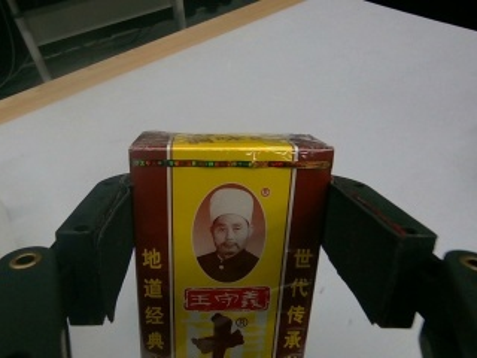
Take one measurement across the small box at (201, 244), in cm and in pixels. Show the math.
Real size: about 5.3 cm
Endpoints: (136, 244), (319, 244)
Apparent size = 319 - 136 = 183 px
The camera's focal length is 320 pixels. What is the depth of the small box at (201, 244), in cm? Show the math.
Distance = focal length * real size / apparent size = 320 * 5.3 / 183 = 9.3 cm
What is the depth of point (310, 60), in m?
0.374
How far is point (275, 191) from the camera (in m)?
0.090
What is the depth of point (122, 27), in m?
1.749
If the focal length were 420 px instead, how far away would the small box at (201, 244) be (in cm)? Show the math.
Distance = focal length * real size / apparent size = 420 * 5.3 / 183 = 12.2 cm
